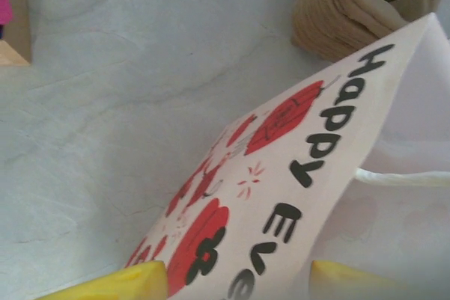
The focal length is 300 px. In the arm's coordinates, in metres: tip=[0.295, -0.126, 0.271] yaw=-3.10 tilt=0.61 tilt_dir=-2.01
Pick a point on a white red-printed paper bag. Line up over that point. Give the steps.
White red-printed paper bag: at (299, 150)
Where the gripper would land: (237, 276)
Offset right in the picture ~ 0.030 m
Offset up in the picture ~ 0.043 m
Picture right, in the arm's axes = (cos(yaw), sin(yaw)) = (cos(-3.10), sin(-3.10)) = (-0.999, -0.042)
Picture up, in the arm's axes = (-sin(yaw), cos(yaw)) = (0.042, -0.999)
Move = offset right * picture right + offset up * picture up = 0.030 * (-0.999, -0.042) + 0.043 * (0.042, -0.999) = (-0.028, -0.044) m
New position = tip + move = (0.295, -0.126) + (-0.028, -0.044) = (0.267, -0.170) m
Length of the move = sqrt((-0.028)**2 + (-0.044)**2) = 0.052 m
Lined up before moving (within 0.02 m)? 0.052 >= 0.02, so no
